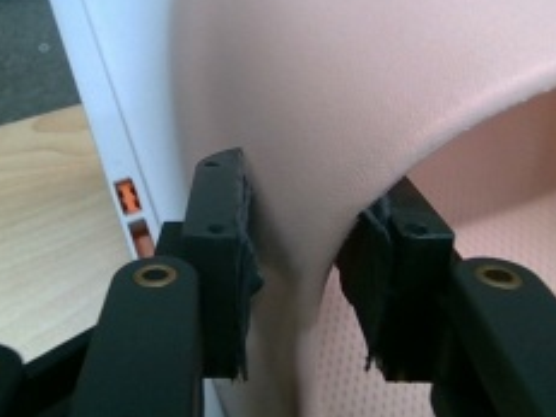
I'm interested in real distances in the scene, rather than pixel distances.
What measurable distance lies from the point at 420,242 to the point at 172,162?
0.09 metres

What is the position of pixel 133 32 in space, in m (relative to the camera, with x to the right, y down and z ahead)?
(-0.044, -0.054, 0.155)

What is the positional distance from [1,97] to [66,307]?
847 millimetres

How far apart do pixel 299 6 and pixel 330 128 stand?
0.092 ft

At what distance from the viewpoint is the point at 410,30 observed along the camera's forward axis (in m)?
0.09

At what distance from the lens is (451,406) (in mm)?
77

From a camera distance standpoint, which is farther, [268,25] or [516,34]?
[268,25]

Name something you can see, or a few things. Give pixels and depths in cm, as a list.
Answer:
- strap (453, 54): 8.2 cm

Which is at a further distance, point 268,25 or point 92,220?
point 92,220

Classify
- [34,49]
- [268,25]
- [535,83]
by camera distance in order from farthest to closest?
[34,49] → [268,25] → [535,83]

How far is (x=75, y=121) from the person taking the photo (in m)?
0.32

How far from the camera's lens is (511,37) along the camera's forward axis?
0.08 m

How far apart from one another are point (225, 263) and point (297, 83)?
0.04m

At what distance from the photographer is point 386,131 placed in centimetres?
8.2

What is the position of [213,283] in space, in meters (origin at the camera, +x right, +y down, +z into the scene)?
(-0.010, 0.011, 0.079)

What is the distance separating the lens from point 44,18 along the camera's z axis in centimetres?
103.2

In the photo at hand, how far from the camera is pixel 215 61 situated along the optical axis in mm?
125

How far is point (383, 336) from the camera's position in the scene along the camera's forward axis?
85 mm
